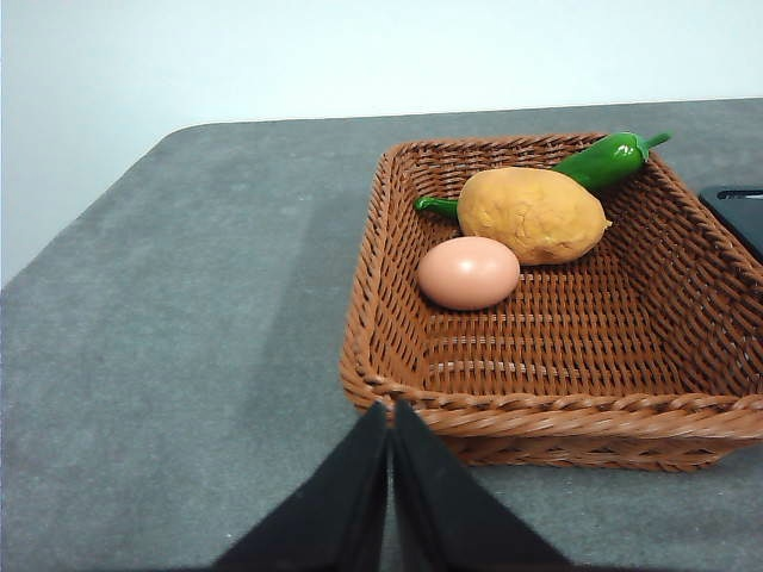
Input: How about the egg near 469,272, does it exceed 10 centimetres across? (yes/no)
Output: No.
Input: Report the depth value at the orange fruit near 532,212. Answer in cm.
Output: The orange fruit near 532,212 sits about 33 centimetres away.
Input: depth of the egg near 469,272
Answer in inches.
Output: Looks like 12 inches.
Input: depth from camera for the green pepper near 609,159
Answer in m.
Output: That's 0.37 metres.
